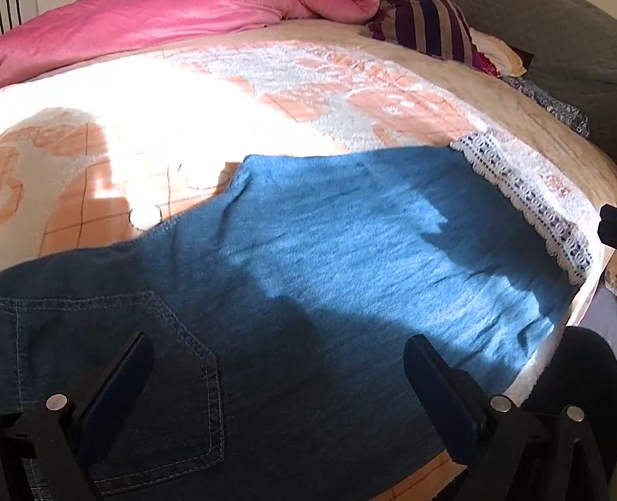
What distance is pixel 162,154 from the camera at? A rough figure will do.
~10 inches
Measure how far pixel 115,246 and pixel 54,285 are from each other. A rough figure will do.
~2 inches
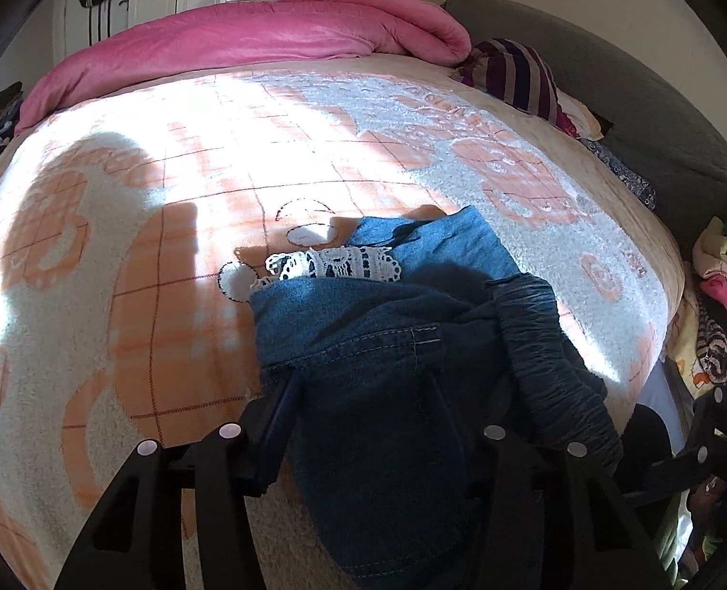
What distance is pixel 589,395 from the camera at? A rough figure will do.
~4 inches
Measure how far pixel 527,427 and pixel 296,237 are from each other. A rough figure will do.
~7 inches
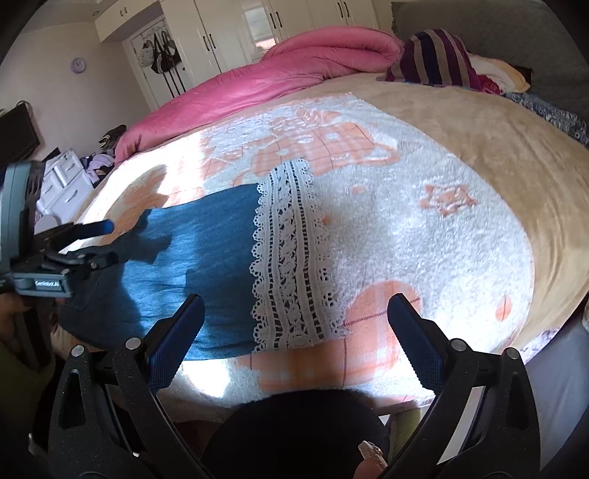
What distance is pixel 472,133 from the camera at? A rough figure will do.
~12 inches
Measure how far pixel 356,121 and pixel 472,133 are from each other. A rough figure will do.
~9 inches
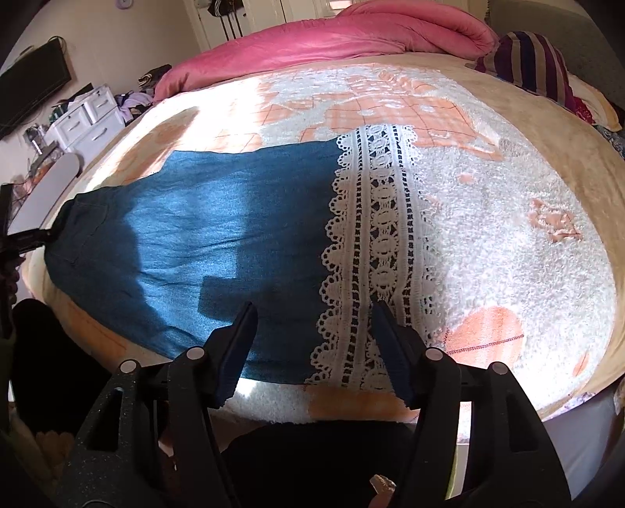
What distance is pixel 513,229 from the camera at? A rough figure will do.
~5 inches
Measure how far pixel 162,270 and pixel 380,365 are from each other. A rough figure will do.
~7 inches
